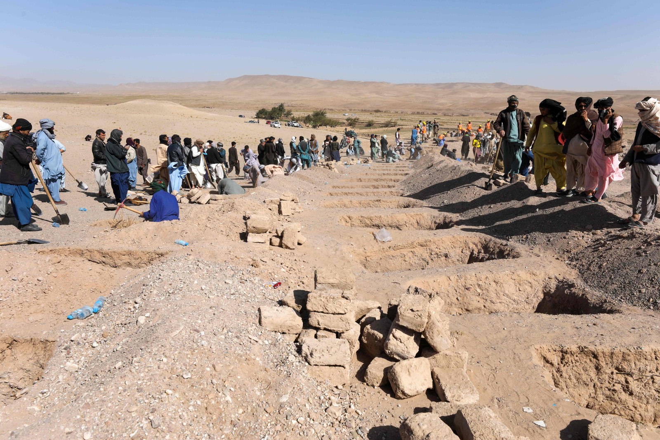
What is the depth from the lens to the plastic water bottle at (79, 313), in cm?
488.7
